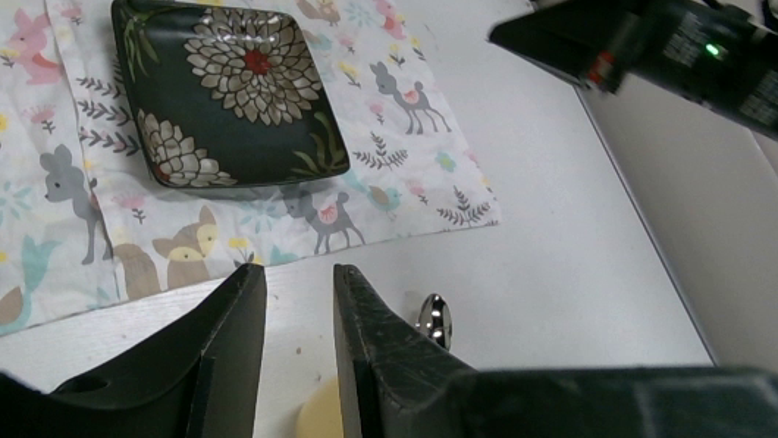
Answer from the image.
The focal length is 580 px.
> Is the pastel animal-print cloth placemat at 31,216 less than 19 inches from where the fingers end?
Yes.
> How far to go forward till I'm level with the dark square flower-patterned plate at 228,99 (inches)? Digits only.
13.0
> What left-right shift would put the TCP in line with the dark square flower-patterned plate at 228,99 (inches)? Digits only. Positive means left.
3.0
